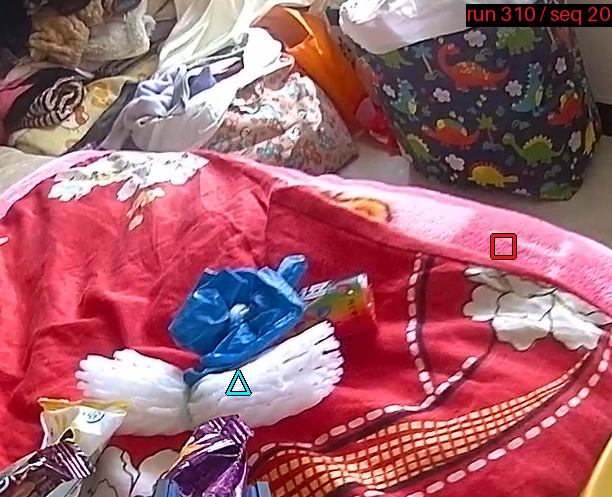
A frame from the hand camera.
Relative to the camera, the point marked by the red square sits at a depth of 30.4 cm.
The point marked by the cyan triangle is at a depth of 22.1 cm.
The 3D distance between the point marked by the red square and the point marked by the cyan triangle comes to 17.9 cm.
